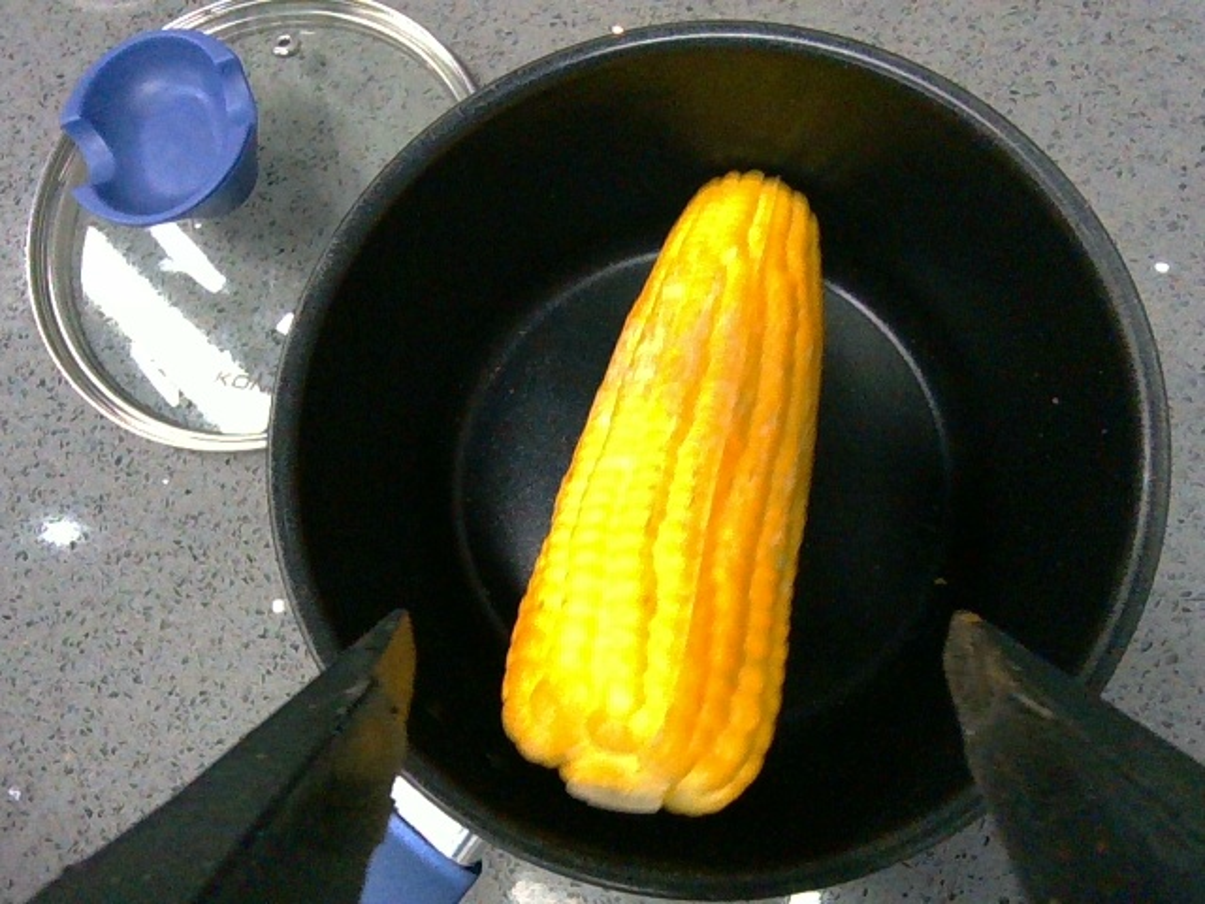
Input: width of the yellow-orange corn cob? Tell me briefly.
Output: Something like 5.4 centimetres.
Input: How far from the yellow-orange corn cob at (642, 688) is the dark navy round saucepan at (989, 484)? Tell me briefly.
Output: They're about 11.4 centimetres apart.
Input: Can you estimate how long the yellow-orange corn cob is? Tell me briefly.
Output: Probably 14.9 centimetres.
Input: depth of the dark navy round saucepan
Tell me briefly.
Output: About 19.6 centimetres from the camera.
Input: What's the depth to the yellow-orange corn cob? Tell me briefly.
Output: About 14.2 centimetres.
